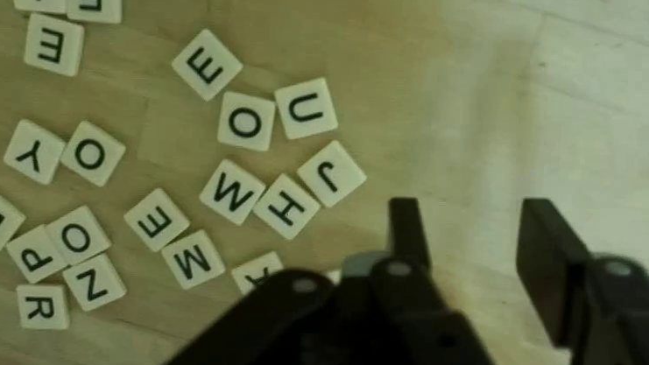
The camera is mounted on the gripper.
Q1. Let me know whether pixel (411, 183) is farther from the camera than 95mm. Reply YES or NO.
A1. YES

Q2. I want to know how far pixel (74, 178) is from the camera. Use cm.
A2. 24.9

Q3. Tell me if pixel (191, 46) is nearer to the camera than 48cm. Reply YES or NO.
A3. YES

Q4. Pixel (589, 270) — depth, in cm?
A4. 12.6

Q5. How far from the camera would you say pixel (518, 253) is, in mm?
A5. 174

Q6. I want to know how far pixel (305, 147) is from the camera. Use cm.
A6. 23.4

